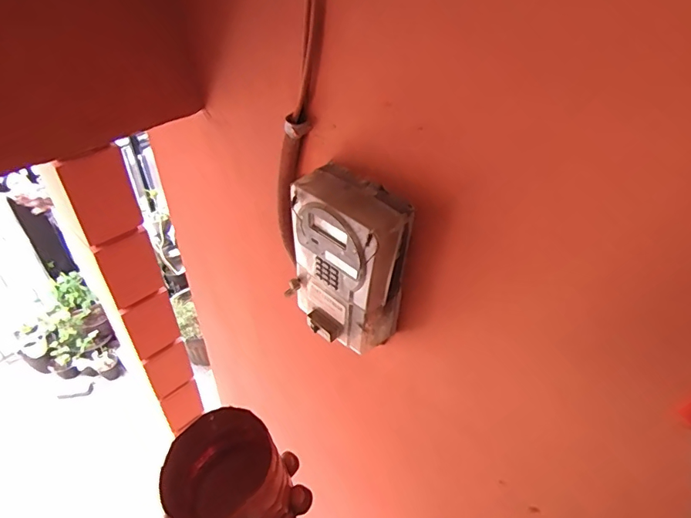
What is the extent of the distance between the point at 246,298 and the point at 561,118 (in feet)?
2.87

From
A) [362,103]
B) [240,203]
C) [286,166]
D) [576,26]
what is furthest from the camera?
[240,203]

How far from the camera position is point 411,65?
396mm

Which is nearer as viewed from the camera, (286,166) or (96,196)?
(286,166)

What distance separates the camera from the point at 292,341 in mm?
1154

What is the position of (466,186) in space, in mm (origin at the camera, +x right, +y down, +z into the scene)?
(113, -68, 422)

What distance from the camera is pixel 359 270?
485 millimetres

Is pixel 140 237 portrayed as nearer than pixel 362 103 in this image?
No

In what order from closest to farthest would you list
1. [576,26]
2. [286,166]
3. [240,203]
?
[576,26] < [286,166] < [240,203]

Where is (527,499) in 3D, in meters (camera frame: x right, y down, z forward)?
(0.235, 0.309, 0.580)

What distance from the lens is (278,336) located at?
1155 mm

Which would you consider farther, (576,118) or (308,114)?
(308,114)

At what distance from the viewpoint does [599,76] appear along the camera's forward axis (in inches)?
13.45

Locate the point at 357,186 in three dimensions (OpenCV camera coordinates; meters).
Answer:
(0.013, -0.080, 0.494)

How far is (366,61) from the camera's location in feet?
1.36

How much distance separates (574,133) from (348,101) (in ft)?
0.70

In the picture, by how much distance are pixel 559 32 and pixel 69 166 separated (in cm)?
138.0

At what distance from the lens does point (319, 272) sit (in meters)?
0.54

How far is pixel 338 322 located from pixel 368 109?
26.1 cm

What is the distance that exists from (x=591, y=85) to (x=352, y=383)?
934mm

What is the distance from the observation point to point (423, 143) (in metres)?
0.43

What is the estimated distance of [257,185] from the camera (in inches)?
36.21

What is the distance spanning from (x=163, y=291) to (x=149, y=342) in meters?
0.28
